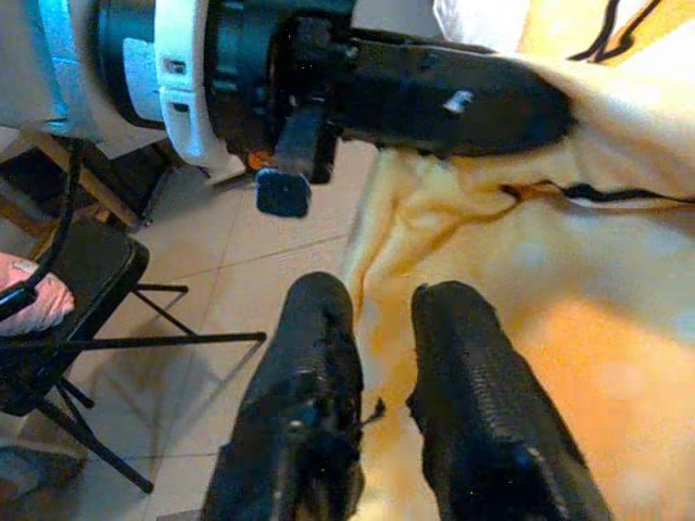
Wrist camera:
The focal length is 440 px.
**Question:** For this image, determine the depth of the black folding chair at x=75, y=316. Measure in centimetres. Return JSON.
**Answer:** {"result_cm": 81.9}

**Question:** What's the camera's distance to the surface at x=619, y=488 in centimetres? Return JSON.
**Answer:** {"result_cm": 12.0}

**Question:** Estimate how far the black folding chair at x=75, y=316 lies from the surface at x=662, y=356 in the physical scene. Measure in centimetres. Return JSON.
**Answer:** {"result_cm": 91.8}

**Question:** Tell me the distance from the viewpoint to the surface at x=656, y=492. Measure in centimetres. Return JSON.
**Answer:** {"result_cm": 11.6}

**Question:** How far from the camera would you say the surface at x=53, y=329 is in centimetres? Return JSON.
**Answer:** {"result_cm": 81.4}

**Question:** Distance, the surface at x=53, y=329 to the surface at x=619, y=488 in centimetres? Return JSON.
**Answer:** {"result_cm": 93.4}

